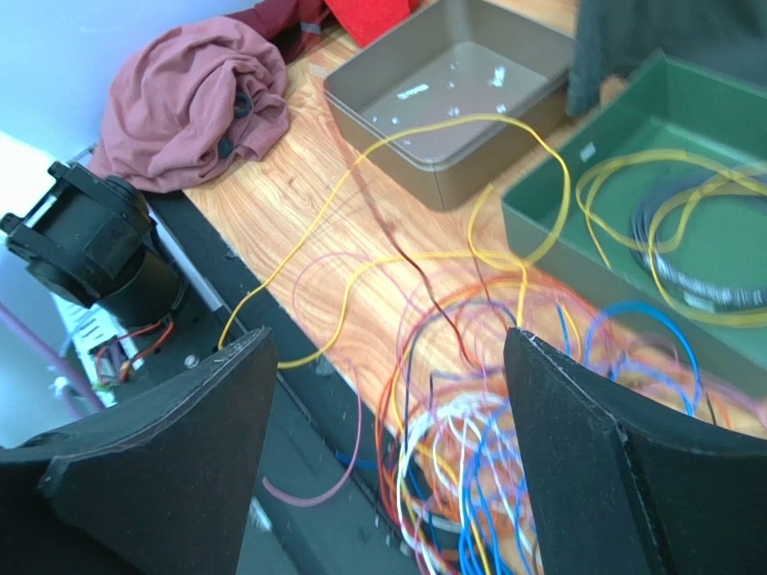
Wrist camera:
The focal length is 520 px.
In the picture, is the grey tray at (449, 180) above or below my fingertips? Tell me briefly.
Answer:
In the picture, the grey tray at (449, 180) is above the fingertips.
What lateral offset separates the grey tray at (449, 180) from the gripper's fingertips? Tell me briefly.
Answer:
It's 49 millimetres to the right.
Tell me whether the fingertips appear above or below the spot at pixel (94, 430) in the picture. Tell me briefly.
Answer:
The fingertips appear above the spot at pixel (94, 430) in the picture.
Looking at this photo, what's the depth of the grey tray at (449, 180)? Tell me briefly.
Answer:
About 421 millimetres from the camera.
